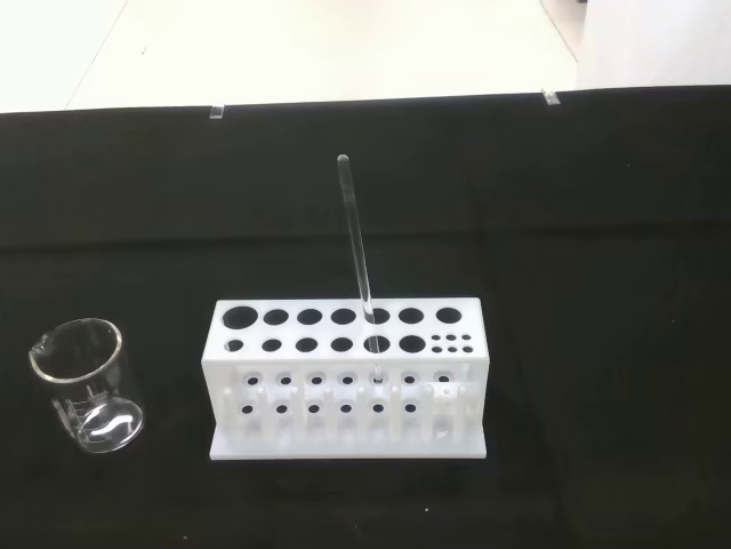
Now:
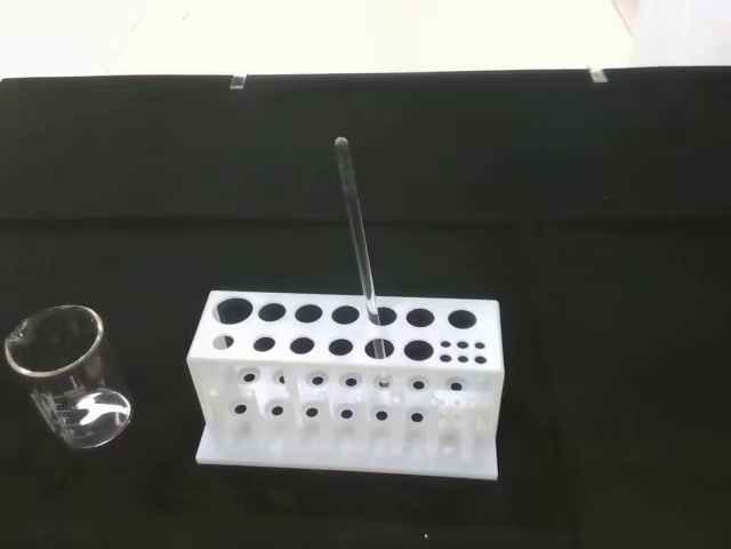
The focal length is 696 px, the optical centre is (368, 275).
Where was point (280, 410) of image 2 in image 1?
[284, 408]
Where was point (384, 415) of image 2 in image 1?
[380, 408]
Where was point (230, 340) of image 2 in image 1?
[239, 343]
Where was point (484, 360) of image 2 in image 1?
[471, 350]
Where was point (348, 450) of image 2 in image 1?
[350, 440]
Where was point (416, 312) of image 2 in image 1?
[407, 311]
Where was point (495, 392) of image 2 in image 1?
[480, 381]
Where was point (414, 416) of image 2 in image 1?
[407, 407]
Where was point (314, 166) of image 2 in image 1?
[296, 187]
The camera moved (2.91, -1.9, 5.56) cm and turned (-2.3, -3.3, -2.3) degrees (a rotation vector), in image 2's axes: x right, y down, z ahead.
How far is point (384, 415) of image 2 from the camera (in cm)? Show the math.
Same point in image 1: (380, 408)
Lens distortion: small
Corrected for the turn = (380, 408) rotated by (2.3, 3.3, 2.3) degrees = (415, 381)
Disparity in y = 381 − 415 = -34 px
Pixels from centre = 381 − 275 = 106 px
Depth = (focal length × move down − pixels from centre × move ahead) ÷ disparity = (696 × (-1.9) − 106 × 5.56) ÷ (-34) = (-1322.4 − 589.36) ÷ (-34) = -1911.76 ÷ (-34) = 56.2 cm
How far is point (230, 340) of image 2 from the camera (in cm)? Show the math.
Same point in image 1: (239, 343)
Lens distortion: small
Corrected for the turn = (239, 343) rotated by (2.3, 3.3, 2.3) degrees = (278, 310)
Disparity in x = 278 − 230 = 48 px
Pixels from centre = 278 − 368 = -90 px
Depth = (focal length × move right − pixels from centre × move ahead) ÷ disparity = (696 × 2.91 − (-90) × 5.56) ÷ 48 = (2025.36 − (-500.4)) ÷ 48 = 2525.76 ÷ 48 = 52.6 cm
